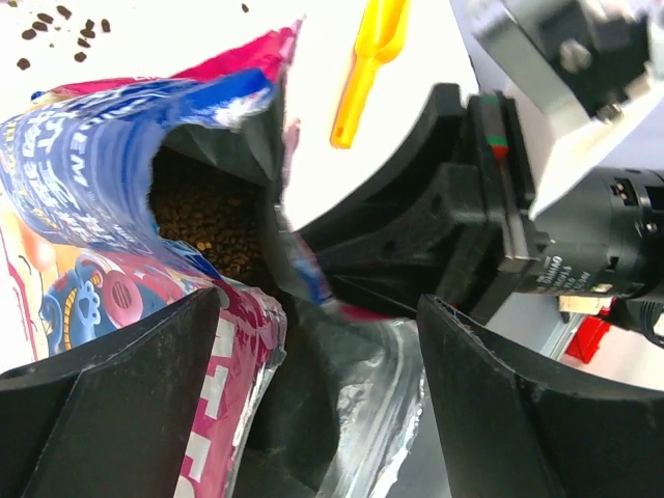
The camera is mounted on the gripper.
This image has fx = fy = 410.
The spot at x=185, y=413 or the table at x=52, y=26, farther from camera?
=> the table at x=52, y=26
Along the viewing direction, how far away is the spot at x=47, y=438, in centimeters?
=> roughly 6.2 centimeters
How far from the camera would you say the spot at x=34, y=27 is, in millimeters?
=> roughly 327 millimeters
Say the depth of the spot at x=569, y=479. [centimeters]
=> roughly 5.8 centimeters
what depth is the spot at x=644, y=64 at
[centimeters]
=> roughly 9.2 centimeters
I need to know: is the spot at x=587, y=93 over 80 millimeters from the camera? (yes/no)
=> yes
